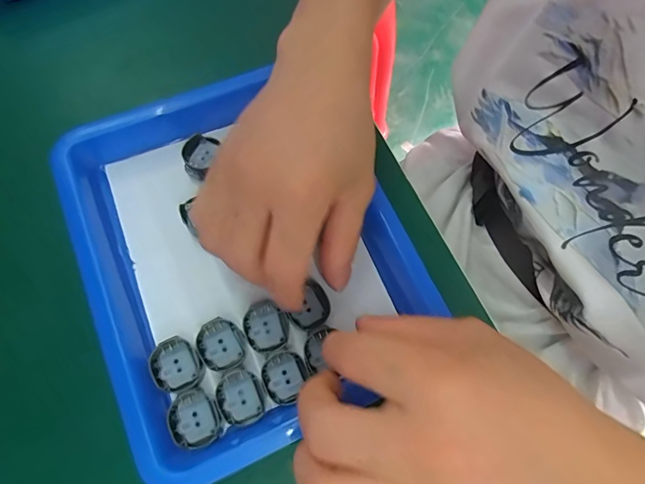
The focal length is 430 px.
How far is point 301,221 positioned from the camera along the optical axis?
0.635 feet

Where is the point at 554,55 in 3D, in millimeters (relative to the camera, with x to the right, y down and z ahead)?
(137, -110, 251)

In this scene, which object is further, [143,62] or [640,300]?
[143,62]

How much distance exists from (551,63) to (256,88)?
0.604 feet

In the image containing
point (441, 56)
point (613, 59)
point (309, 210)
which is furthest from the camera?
point (441, 56)

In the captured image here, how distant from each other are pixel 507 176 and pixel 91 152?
27.3cm

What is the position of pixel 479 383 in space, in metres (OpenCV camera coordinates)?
(0.057, 0.052, 0.156)

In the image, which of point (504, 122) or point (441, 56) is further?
point (441, 56)

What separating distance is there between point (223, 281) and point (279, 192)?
0.089 meters

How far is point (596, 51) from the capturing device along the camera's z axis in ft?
0.734

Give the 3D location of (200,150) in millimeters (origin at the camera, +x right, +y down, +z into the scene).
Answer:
(-80, -60, 277)

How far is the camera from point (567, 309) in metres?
0.272

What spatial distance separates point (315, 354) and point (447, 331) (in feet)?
0.263

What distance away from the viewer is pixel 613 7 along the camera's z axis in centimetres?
20.7

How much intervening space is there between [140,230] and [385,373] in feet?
0.588

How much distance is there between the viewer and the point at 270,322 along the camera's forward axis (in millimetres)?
242

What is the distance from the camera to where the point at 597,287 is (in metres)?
0.249

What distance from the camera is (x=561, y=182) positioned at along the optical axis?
0.866 feet

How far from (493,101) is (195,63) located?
0.283 m

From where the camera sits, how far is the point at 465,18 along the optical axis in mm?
1302

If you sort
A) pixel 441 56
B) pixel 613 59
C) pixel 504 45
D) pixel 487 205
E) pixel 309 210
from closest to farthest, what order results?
pixel 309 210 → pixel 613 59 → pixel 504 45 → pixel 487 205 → pixel 441 56

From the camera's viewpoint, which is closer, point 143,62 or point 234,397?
point 234,397

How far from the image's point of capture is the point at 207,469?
0.662ft
